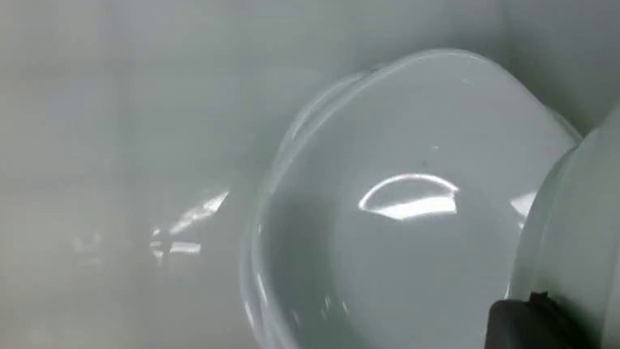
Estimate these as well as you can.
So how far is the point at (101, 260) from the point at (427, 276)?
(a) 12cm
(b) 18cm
a
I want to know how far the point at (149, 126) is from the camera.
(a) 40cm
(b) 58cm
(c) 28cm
c
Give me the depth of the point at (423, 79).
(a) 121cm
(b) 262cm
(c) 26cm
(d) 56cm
c
